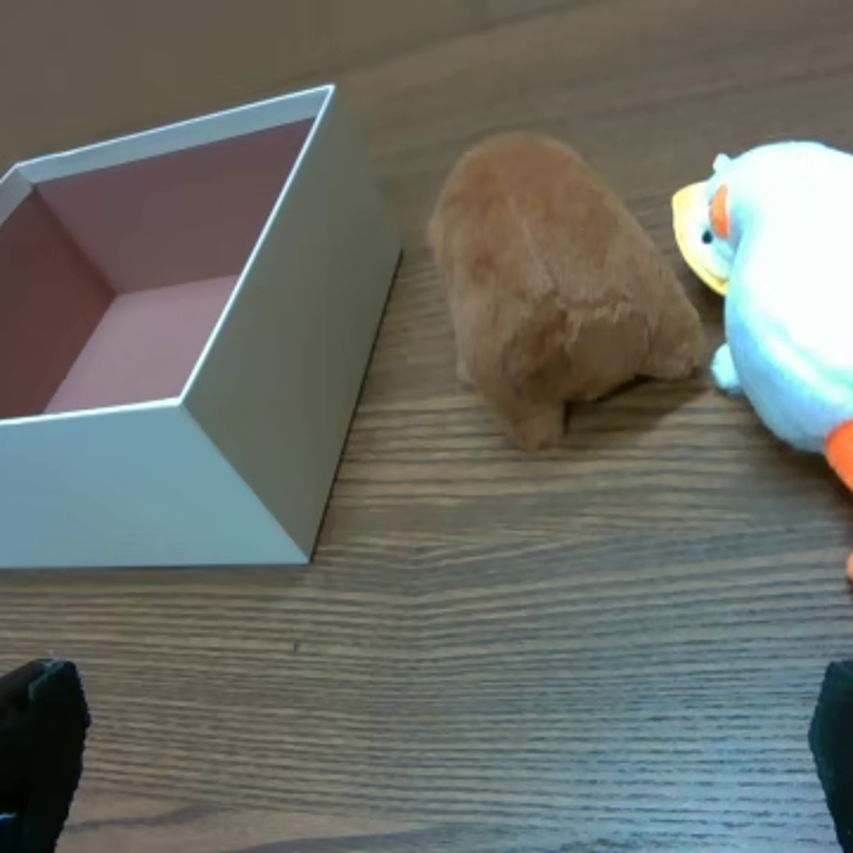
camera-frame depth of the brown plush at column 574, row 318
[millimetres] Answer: Its depth is about 244 millimetres.
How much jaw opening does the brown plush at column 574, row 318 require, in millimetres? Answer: I'd say 70 millimetres.
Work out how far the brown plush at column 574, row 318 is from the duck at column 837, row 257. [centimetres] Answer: approx 7.6 centimetres
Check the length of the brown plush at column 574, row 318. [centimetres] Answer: Around 10.2 centimetres, longest side.
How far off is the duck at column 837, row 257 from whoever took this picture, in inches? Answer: Around 8.5 inches.
